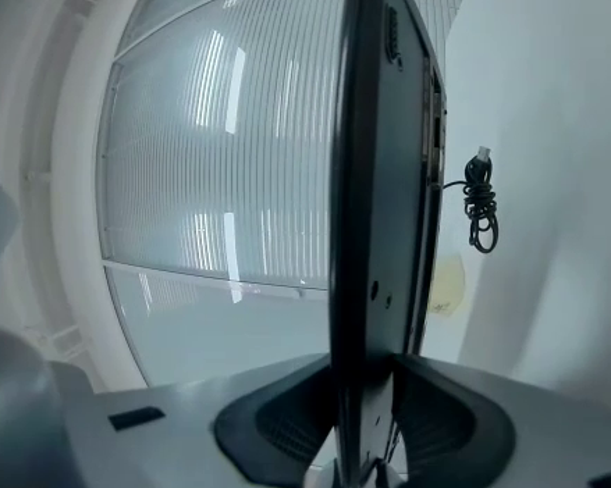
### Tell me how far into the scene the spot at x=306, y=206 sits, measured from the camera. Round it.
About 57 cm.

### Depth to the spot at x=270, y=235, please. Round it.
About 62 cm.

### As seen in the photo, which lies farther from the camera: the spot at x=295, y=159 or the spot at x=209, y=173?
The spot at x=209, y=173.

### How much distance lies between the spot at x=306, y=206 and the spot at x=209, y=173, point to point? Round it.
About 33 cm.

### Quick one: depth of the spot at x=276, y=275? Round it.
About 64 cm.

### Find the depth of the spot at x=199, y=239. Round it.
About 70 cm.

### What is the depth value of the spot at x=252, y=245? Round it.
About 65 cm.

